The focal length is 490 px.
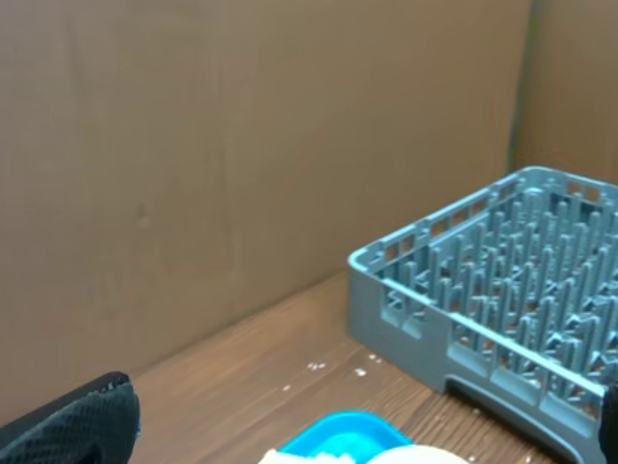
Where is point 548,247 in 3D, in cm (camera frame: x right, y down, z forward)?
(38.3, 2.5, 73.5)

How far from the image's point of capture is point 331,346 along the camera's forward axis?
61.8cm

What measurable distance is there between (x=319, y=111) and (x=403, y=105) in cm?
16.3

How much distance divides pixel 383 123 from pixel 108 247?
407mm

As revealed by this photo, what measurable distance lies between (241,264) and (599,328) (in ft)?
1.506

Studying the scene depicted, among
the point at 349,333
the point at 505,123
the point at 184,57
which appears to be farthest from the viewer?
the point at 505,123

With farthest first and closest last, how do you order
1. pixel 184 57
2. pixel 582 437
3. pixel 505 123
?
pixel 505 123 > pixel 184 57 > pixel 582 437

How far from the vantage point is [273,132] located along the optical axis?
60.0 centimetres

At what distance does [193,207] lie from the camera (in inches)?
22.51

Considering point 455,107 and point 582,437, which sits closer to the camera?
point 582,437

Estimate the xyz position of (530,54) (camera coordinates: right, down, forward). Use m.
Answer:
(0.438, -0.352, 0.908)

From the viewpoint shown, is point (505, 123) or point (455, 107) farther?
point (505, 123)

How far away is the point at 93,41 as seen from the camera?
449 millimetres

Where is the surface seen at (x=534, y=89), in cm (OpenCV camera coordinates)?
(45.7, -29.0, 92.9)

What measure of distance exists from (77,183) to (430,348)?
0.394 meters

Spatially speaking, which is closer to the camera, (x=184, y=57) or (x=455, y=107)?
(x=184, y=57)

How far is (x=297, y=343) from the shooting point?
2.071ft

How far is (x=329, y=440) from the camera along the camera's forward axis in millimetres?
483

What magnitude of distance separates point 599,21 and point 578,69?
8.8 centimetres

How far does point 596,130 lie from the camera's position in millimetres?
859

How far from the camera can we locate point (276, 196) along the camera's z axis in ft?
2.099

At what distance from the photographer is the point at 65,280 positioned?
0.515 m

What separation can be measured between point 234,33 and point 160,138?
134 millimetres
